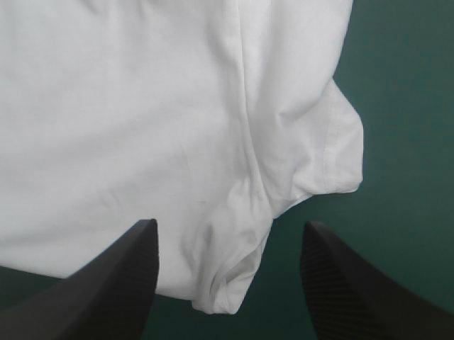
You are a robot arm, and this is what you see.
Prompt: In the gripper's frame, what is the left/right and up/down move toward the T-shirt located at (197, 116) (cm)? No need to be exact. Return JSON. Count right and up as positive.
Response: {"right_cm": -2, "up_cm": 1}

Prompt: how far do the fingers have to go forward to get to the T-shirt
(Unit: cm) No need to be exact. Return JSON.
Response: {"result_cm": 12}

